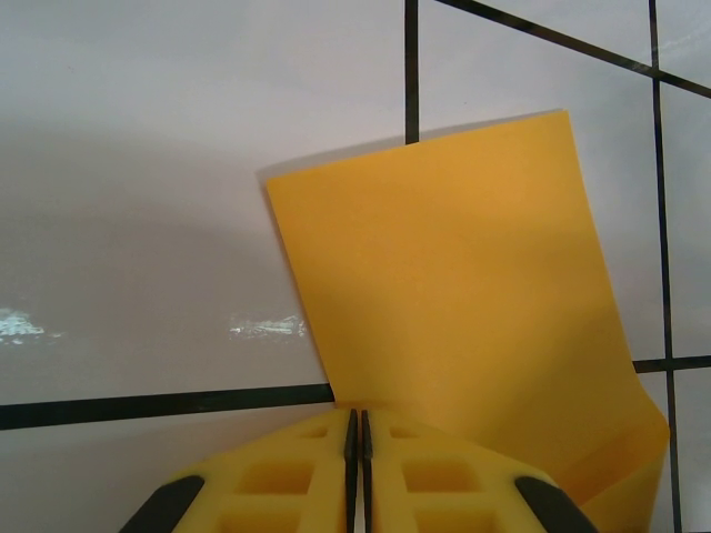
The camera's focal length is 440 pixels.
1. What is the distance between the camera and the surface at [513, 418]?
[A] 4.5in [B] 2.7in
A
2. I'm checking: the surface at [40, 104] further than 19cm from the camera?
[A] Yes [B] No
B
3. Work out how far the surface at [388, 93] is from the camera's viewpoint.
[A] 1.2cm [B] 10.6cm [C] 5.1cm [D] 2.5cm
B
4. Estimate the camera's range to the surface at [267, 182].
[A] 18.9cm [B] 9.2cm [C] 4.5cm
B
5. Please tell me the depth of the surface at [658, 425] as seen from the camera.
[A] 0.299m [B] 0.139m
B
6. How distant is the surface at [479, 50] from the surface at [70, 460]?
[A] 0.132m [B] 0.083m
A
